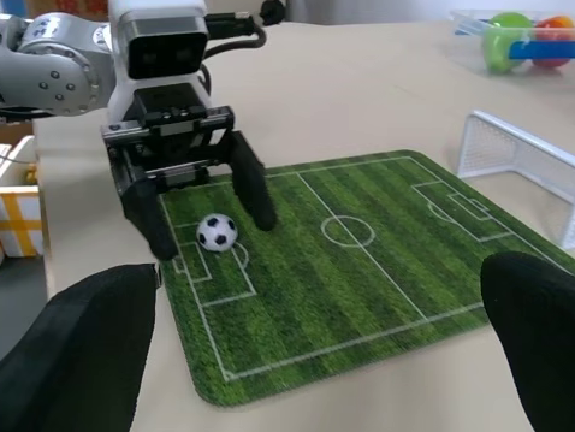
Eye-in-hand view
<question>What's the length of the vector from the mat seen at 347,264 to the spot at 331,366? Use inches. Number only.</question>
<answer>3.0</answer>
<question>Depth reading at the mat seen at 347,264? Use inches. Number only.</question>
<answer>10.7</answer>
<question>Need the farther of the spot at 561,272 and the spot at 288,183 from the camera.</question>
<answer>spot at 288,183</answer>
<question>Now determine: the spot at 250,173 or the spot at 42,183, which is farther from the camera?</question>
<answer>spot at 42,183</answer>
<question>Please determine how far apart the spot at 250,173 and the spot at 285,137 are. Use inches. Number only.</question>
<answer>6.5</answer>
<question>Where along the depth axis is the spot at 331,366, counting from the camera? Use inches. Number only.</question>
<answer>8.2</answer>
